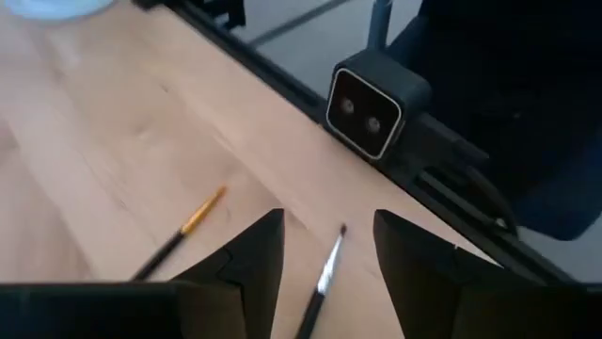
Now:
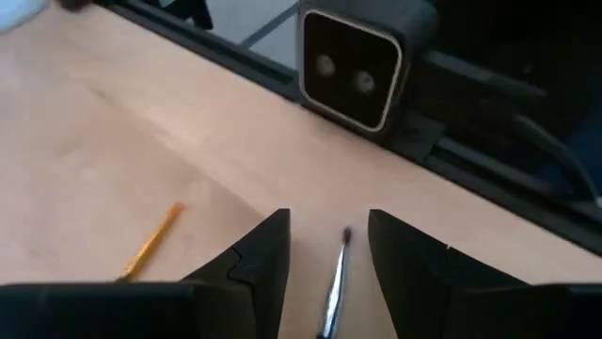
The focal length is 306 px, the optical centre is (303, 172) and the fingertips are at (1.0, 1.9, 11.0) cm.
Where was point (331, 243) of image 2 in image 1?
[330, 232]
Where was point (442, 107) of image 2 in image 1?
[424, 152]
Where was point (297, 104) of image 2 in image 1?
[320, 126]
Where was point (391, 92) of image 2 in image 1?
[391, 135]
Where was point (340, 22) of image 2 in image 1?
[363, 82]
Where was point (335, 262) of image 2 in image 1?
[332, 246]
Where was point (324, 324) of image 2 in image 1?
[319, 281]
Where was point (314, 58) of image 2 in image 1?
[340, 100]
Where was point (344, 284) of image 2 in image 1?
[338, 260]
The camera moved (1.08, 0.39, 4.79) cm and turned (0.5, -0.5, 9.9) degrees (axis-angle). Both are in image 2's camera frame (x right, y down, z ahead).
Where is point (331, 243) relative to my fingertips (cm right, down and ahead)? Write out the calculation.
Same point in image 1: (330, 232)
Lens distortion: small
With the camera's turn undone = (330, 232) rotated by (-0.5, 0.5, -9.9) degrees = (343, 229)
Shift in y = 229 - 243 = -14 px
Pixels from centre = 229 - 172 = 57 px
Depth = (focal length · move down - pixels from centre · move ahead) / shift = (306 · 0.39 - 57 · 4.79) / (-14) = (119.34 - 273.03) / (-14) = -153.69 / (-14) = 11.0 cm
Right of the camera = (x - centre x) · depth / focal length = (331 - 303) · 11.0 / 306 = 1.0 cm
Down from the camera = (y - centre y) · depth / focal length = (243 - 172) · 11.0 / 306 = 2.6 cm
From the fingertips = (right, down, depth) - fingertips = (1.0, 2.6, 11.0) - (1.0, 1.9, 11.0) = (0.0, 0.7, 0.0) cm
Would the fingertips close on that exact spot? yes
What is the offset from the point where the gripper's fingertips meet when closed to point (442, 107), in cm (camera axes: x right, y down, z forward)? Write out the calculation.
Same point in image 1: (424, 152)
Lens distortion: small
With the camera's turn undone = (424, 152) rotated by (-0.5, 0.5, -9.9) degrees = (422, 134)
Shift in y = 134 - 107 = 27 px
Pixels from centre = 134 - 172 = -38 px
Depth = (focal length · move down - pixels from centre · move ahead) / shift = (306 · 0.39 - (-38) · 4.79) / 27 = (119.34 - (-182.02)) / 27 = 301.36 / 27 = 11.2 cm
Right of the camera = (x - centre x) · depth / focal length = (442 - 303) · 11.2 / 306 = 5.1 cm
Down from the camera = (y - centre y) · depth / focal length = (107 - 172) · 11.2 / 306 = -2.4 cm
From the fingertips = (right, down, depth) - fingertips = (5.1, -2.4, 11.2) - (1.0, 1.9, 11.0) = (4.1, -4.3, 0.2) cm
Would the fingertips close on that exact spot? no
